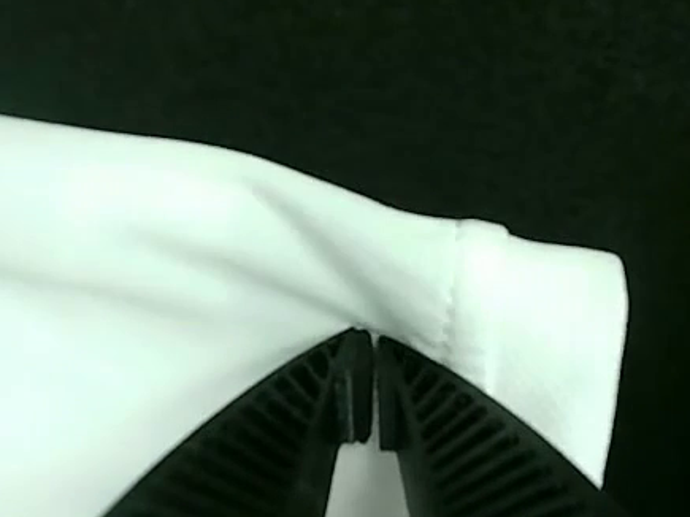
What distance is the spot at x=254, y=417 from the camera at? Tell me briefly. It's roughly 4.2 inches from the lens.
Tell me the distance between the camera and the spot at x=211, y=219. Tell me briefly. About 4.8 inches.
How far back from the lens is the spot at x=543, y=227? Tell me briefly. Looks like 4.7 inches.
